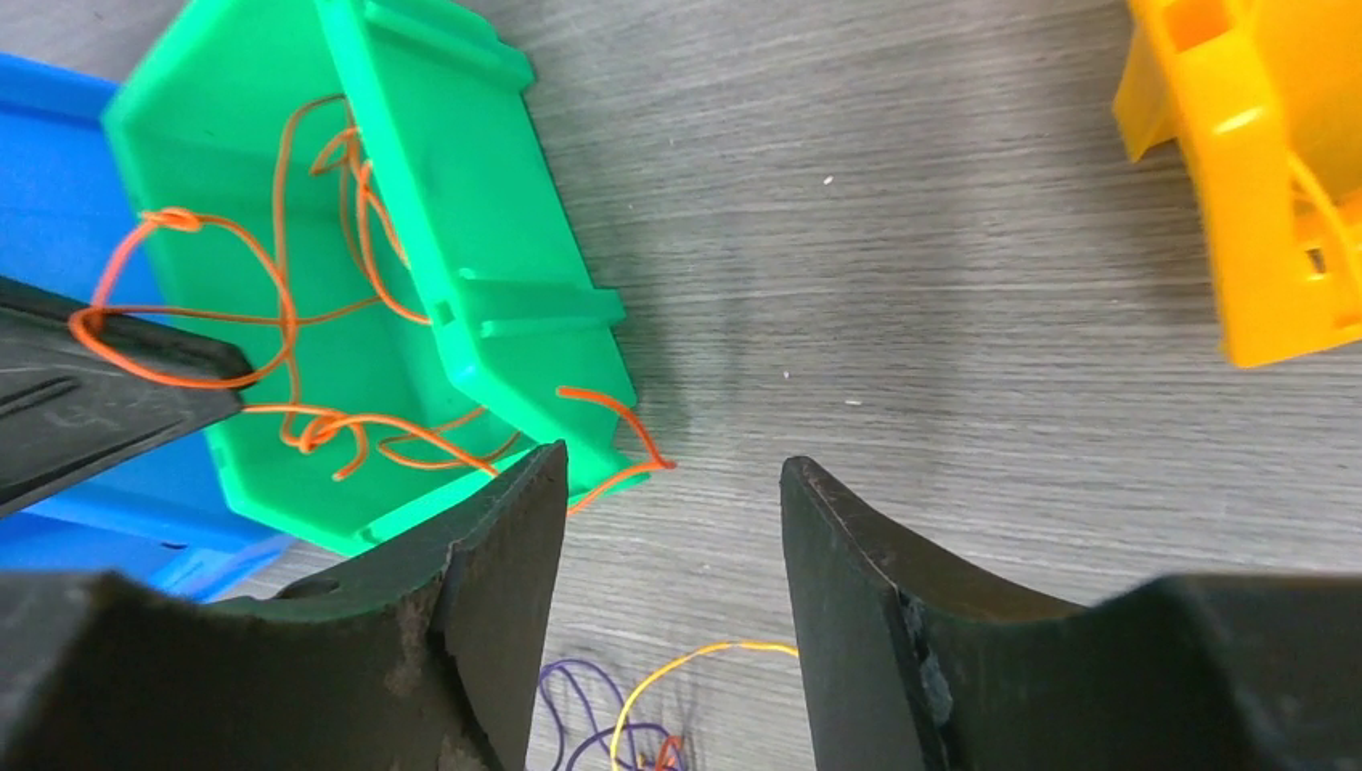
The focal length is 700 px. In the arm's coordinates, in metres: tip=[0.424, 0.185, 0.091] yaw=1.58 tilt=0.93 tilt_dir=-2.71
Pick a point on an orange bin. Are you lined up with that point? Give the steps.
Orange bin: pixel (1240, 84)
Spot straight below the gripper: (789, 430)
Error right in the image ≈ 0.094 m
Error up in the image ≈ 0.062 m
Image right, in the arm's axes = (cos(yaw), sin(yaw)) = (cos(1.58), sin(1.58)) = (-0.009, 1.000)
Image up, in the arm's axes = (-sin(yaw), cos(yaw)) = (-1.000, -0.009)
Move = error right × image right + error up × image up = 0.094 × (-0.009, 1.000) + 0.062 × (-1.000, -0.009) = (-0.063, 0.093) m
Goal = tip + move = (0.424, 0.185) + (-0.063, 0.093) = (0.361, 0.278) m
Distance to move = √((-0.063)² + 0.093²) = 0.112 m
Lined up (within 0.02 m)? 0.112 ≥ 0.02, so no
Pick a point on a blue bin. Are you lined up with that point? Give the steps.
Blue bin: pixel (143, 521)
Spot straight below the gripper: (789, 430)
Error right in the image ≈ -0.201 m
Error up in the image ≈ -0.034 m
Image right, in the arm's axes = (cos(yaw), sin(yaw)) = (cos(1.58), sin(1.58)) = (-0.009, 1.000)
Image up, in the arm's axes = (-sin(yaw), cos(yaw)) = (-1.000, -0.009)
Move = error right × image right + error up × image up = -0.201 × (-0.009, 1.000) + (-0.034) × (-1.000, -0.009) = (0.036, -0.201) m
Goal = tip + move = (0.424, 0.185) + (0.036, -0.201) = (0.460, -0.016) m
Distance to move = √(0.036² + (-0.201)²) = 0.204 m
Lined up (within 0.02 m)? 0.204 ≥ 0.02, so no
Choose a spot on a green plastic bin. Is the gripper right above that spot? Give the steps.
Green plastic bin: pixel (248, 57)
Spot straight below the gripper: (789, 430)
Error right in the image ≈ -0.153 m
Error up in the image ≈ 0.116 m
Image right, in the arm's axes = (cos(yaw), sin(yaw)) = (cos(1.58), sin(1.58)) = (-0.009, 1.000)
Image up, in the arm's axes = (-sin(yaw), cos(yaw)) = (-1.000, -0.009)
Move = error right × image right + error up × image up = -0.153 × (-0.009, 1.000) + 0.116 × (-1.000, -0.009) = (-0.115, -0.154) m
Goal = tip + move = (0.424, 0.185) + (-0.115, -0.154) = (0.309, 0.031) m
Distance to move = √((-0.115)² + (-0.154)²) = 0.192 m
Lined up (within 0.02 m)? 0.192 ≥ 0.02, so no
